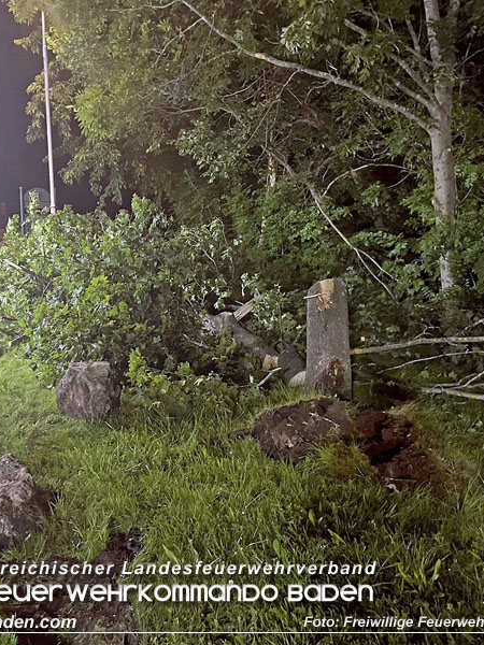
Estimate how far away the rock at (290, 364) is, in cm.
550.8
